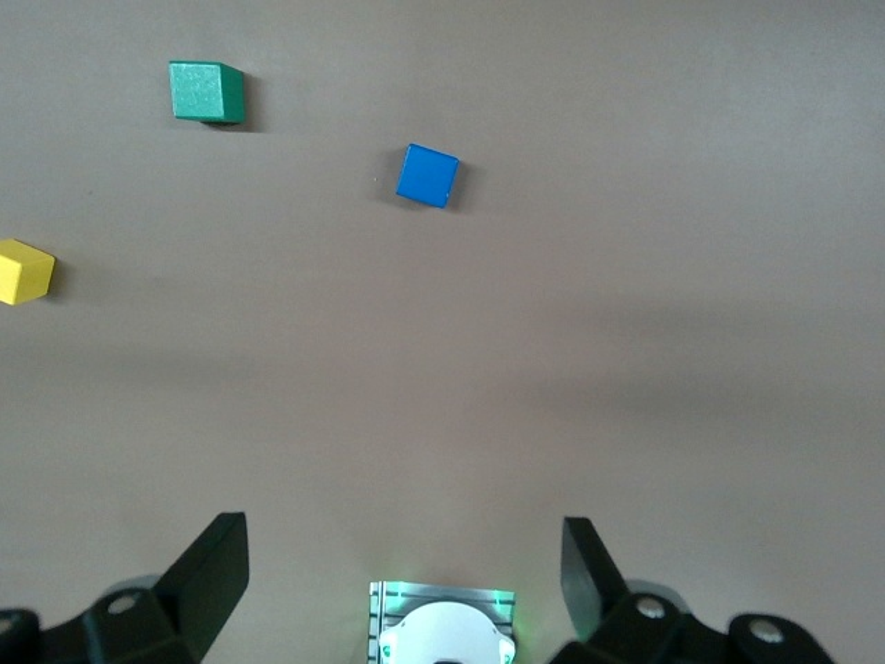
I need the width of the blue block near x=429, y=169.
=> ~5.0 cm
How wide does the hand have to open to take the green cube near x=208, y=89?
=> ~6.5 cm
